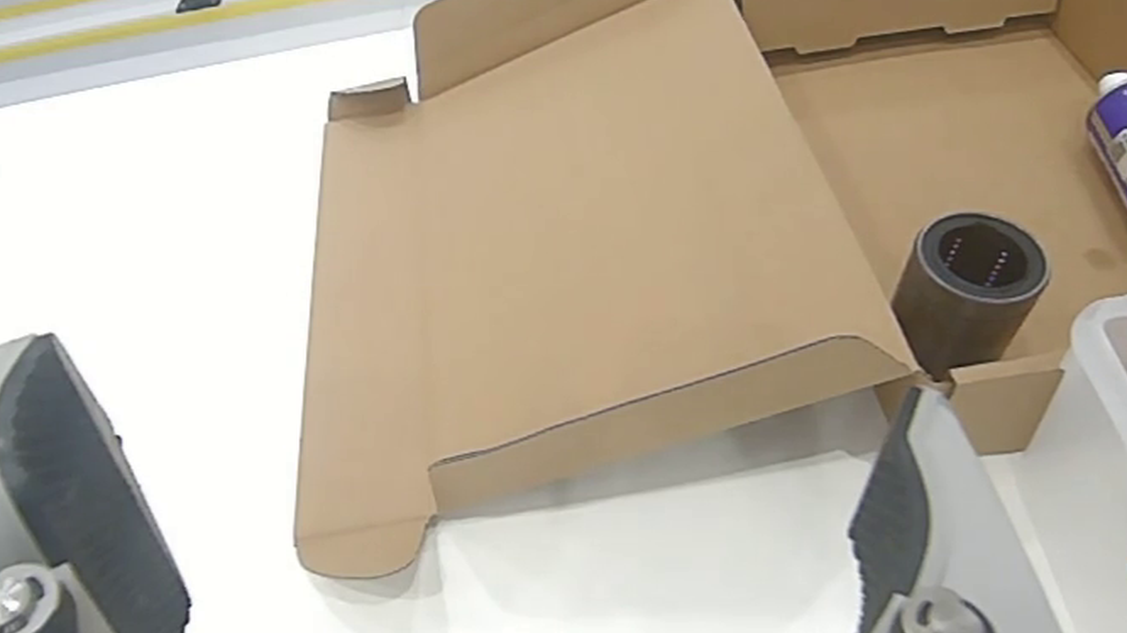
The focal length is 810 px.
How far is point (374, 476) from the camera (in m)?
0.374
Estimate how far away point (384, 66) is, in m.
0.595
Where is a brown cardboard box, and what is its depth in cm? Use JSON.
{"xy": [589, 254], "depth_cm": 39.9}
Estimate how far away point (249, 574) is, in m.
0.363
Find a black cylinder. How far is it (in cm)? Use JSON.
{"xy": [972, 278], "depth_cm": 33.9}
